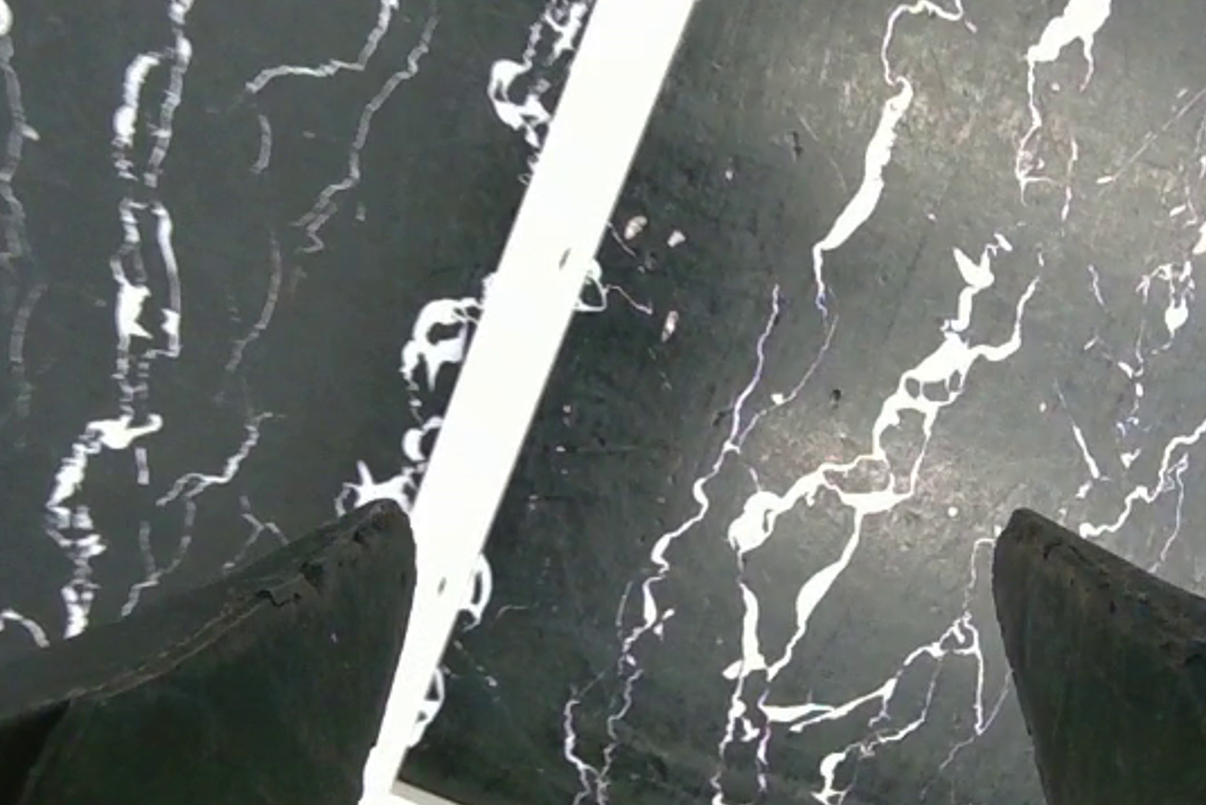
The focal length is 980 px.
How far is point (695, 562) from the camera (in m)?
0.294
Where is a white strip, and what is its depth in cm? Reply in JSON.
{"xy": [618, 80], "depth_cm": 25.6}
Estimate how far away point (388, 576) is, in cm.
13.9
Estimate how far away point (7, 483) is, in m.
0.300
